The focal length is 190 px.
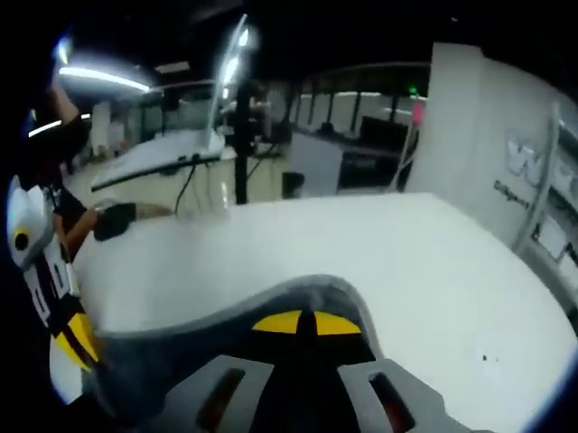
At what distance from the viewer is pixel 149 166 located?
21.8cm

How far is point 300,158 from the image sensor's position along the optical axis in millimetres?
2365

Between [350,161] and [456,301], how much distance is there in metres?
1.842

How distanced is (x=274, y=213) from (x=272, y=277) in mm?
167

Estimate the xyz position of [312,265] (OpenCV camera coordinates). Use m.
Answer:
(0.014, 0.057, 0.265)

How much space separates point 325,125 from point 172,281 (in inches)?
100.48

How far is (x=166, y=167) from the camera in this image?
9.31 inches

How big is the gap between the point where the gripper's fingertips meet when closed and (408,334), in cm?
14.5

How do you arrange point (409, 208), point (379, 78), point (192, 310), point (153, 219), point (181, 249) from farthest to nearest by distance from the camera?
1. point (379, 78)
2. point (409, 208)
3. point (153, 219)
4. point (181, 249)
5. point (192, 310)

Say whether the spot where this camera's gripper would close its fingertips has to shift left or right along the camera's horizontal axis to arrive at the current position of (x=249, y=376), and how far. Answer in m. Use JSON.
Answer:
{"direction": "left", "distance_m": 0.030}

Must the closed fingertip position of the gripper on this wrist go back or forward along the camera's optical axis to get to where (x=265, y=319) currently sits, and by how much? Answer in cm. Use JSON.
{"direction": "back", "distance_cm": 3.5}

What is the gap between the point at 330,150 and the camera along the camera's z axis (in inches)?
74.12

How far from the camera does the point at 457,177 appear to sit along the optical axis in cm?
159.0

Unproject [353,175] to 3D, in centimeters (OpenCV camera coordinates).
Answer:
(55.4, -53.3, 195.0)

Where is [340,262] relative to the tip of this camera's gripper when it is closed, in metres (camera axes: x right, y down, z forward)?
(0.045, 0.001, 0.149)

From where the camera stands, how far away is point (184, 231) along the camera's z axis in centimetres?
28.7

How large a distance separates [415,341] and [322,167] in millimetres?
2035

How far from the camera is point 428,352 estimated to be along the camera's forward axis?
0.149 m

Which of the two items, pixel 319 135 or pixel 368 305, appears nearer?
pixel 368 305

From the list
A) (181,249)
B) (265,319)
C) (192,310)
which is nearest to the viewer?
(265,319)

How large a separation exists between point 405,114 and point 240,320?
3.621m

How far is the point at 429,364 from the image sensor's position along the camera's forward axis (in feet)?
0.441

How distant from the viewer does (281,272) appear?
24.6 cm

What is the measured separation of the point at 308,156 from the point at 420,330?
7.392ft

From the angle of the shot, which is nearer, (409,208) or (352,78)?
(409,208)

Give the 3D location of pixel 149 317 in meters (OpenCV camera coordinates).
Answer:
(-0.172, 0.104, 0.146)

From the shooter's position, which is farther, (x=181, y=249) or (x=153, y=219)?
(x=153, y=219)
